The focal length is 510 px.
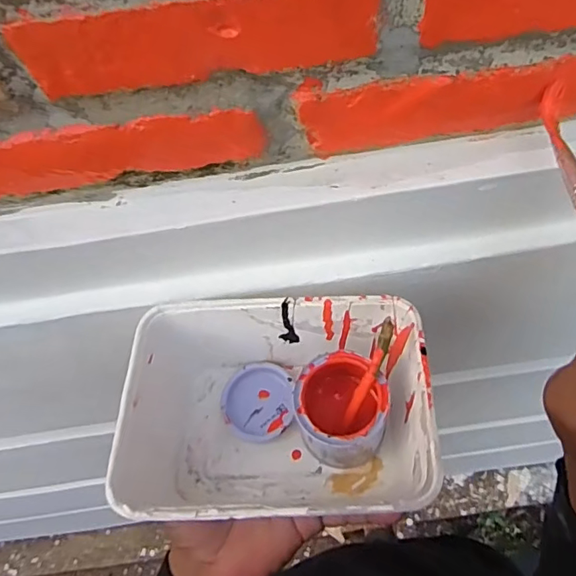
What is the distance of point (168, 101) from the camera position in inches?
9.78

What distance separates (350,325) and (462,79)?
167 mm

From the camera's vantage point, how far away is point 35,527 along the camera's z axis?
153.8cm

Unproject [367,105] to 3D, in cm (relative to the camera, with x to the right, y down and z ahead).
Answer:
(4.1, -9.4, 25.2)

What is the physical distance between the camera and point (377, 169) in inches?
11.36

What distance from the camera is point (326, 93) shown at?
0.807 feet

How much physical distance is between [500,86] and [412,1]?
0.07 metres

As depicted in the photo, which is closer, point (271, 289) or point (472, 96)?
point (472, 96)

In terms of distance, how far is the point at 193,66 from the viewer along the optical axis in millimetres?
231

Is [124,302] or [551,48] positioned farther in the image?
[124,302]

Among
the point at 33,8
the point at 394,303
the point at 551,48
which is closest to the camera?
the point at 33,8

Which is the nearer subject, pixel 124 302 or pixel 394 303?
pixel 394 303

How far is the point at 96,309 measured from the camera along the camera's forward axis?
0.35m

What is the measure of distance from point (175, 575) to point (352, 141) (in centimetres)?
31.1

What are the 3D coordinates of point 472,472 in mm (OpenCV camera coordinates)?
(502, 495, 1397)

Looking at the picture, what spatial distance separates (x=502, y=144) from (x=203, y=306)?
207 millimetres

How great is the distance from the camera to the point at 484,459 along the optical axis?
1392 millimetres

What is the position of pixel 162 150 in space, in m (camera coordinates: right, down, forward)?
(-0.067, -0.075, 0.273)

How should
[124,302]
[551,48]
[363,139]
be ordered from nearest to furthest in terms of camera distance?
[551,48] → [363,139] → [124,302]

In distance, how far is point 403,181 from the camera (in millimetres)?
282

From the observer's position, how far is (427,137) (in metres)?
0.28

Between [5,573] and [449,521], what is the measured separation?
1.25m
